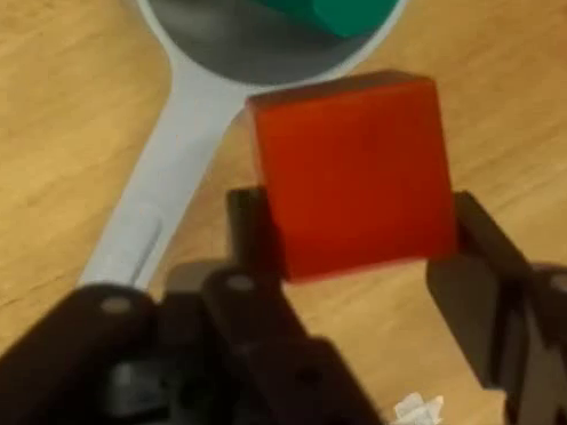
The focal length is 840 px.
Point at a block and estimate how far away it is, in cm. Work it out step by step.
Pixel: (354, 178)
Edge pixels: (265, 190), (447, 158)
Apparent size = sqrt((447 - 265)^2 + (190 - 158)^2) = 185 px
True size: about 3.3 cm
Depth = focal length * true size / apparent size = 840 * 3.3 / 185 = 15.0 cm
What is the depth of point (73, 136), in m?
0.277
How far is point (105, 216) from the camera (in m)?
0.288
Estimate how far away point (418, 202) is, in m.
0.150
